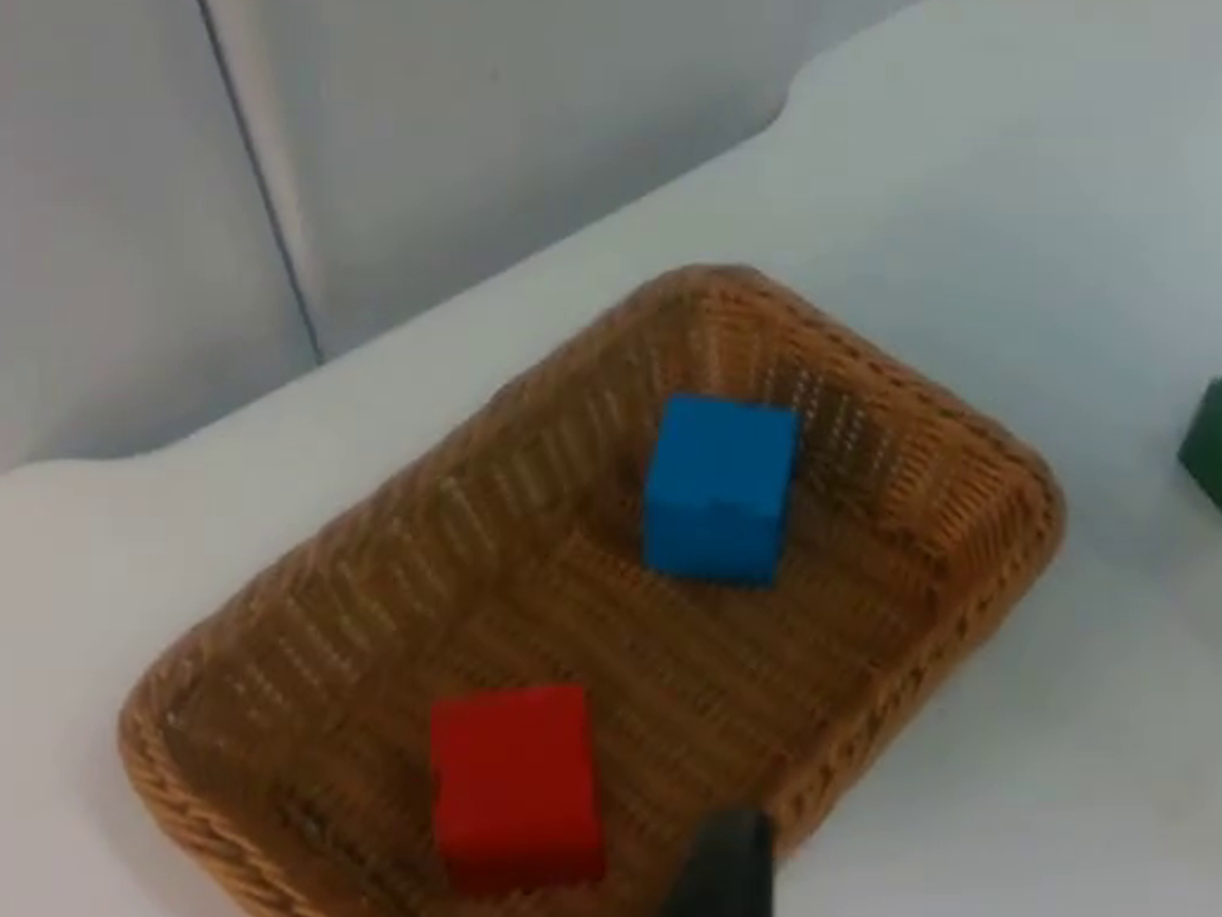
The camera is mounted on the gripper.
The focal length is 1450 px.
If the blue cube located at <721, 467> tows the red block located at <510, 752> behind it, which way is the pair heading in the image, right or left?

Right

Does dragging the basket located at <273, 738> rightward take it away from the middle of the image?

No

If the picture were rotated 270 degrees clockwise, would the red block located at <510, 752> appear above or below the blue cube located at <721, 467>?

Below

